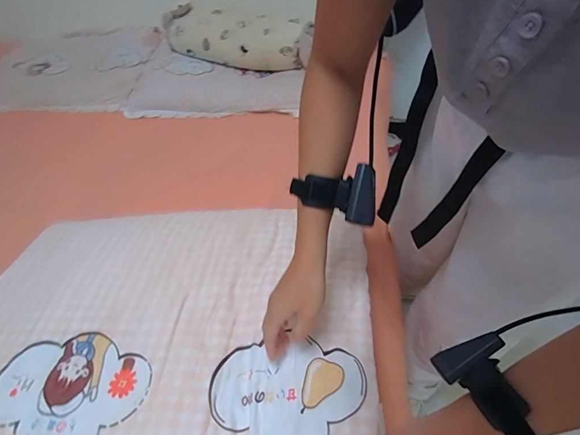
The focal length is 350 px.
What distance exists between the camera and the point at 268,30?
44.81 inches

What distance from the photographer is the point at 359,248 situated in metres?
0.619

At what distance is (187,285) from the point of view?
0.578m

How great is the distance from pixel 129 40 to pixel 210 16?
45.2 cm

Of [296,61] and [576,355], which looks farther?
[296,61]

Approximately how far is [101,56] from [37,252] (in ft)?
3.518

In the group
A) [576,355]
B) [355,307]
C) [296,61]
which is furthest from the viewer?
[296,61]

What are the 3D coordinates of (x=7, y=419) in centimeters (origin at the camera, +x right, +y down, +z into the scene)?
(-36.3, 25.9, 45.9)

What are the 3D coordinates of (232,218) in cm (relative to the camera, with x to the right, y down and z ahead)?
(-11.4, 0.2, 70.0)

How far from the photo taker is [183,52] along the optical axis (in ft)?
4.202

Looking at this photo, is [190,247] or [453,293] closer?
[453,293]

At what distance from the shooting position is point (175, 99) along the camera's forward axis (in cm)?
121.4

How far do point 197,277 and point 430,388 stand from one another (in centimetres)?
72.9

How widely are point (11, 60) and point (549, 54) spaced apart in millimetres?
1948

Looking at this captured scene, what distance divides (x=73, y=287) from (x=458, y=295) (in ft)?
2.059

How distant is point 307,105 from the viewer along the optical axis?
392 mm

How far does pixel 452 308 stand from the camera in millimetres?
590

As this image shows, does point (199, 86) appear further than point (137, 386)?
Yes

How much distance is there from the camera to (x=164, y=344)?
1.671 ft

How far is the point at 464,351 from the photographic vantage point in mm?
368

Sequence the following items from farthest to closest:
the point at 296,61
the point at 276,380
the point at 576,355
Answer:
the point at 296,61
the point at 276,380
the point at 576,355

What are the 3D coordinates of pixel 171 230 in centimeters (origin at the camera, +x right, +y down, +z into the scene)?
(-22.6, 2.5, 67.4)

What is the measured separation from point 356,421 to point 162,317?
313mm
